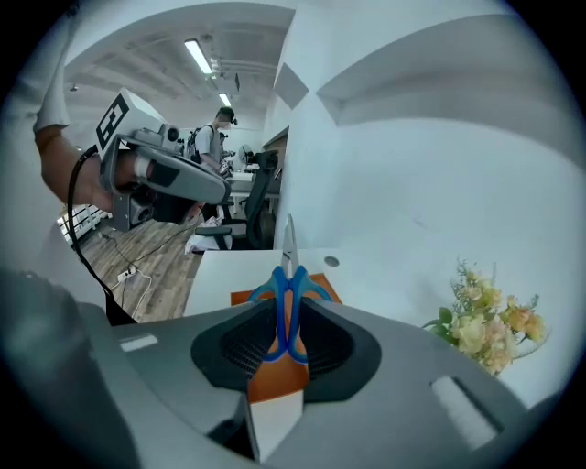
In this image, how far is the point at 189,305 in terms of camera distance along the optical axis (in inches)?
12.01

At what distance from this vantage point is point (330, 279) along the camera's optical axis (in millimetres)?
490

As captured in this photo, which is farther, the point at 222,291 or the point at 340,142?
the point at 340,142

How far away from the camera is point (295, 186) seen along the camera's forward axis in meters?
0.77

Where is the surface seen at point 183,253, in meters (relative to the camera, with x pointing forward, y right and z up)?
(1.425, -1.325, -0.260)

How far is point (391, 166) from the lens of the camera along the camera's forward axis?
37.4 cm

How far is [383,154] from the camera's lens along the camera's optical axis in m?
0.40

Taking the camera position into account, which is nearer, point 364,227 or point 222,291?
point 222,291

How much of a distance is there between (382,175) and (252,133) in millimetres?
5463

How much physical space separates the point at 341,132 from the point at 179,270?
182.3cm

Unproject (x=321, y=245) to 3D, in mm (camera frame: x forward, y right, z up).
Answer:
(858, 188, -88)

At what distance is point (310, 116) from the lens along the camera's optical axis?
0.59m

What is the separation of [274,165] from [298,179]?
316 millimetres

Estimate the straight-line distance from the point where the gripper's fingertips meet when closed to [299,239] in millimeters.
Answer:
867

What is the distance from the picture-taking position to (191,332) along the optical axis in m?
0.05

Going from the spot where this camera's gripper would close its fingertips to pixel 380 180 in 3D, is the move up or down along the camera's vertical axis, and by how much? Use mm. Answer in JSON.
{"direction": "up", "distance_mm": 235}

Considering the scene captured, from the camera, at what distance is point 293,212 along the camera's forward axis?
2.816 ft

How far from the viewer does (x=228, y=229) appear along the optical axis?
91.0 centimetres

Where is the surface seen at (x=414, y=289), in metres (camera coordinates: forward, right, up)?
(0.299, 0.347, -0.162)

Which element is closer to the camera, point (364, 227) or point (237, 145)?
point (364, 227)

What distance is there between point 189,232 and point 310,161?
6.591ft

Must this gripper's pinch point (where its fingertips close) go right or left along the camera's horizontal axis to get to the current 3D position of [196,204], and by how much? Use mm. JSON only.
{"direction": "left", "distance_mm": 118}

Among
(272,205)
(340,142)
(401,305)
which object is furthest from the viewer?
(272,205)

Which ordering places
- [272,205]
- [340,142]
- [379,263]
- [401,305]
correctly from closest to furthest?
[401,305]
[379,263]
[340,142]
[272,205]

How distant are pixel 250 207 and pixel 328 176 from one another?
64.9 cm

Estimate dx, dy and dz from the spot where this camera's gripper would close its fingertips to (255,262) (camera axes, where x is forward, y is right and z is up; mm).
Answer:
(395, -132, -61)

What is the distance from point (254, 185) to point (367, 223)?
40.05 inches
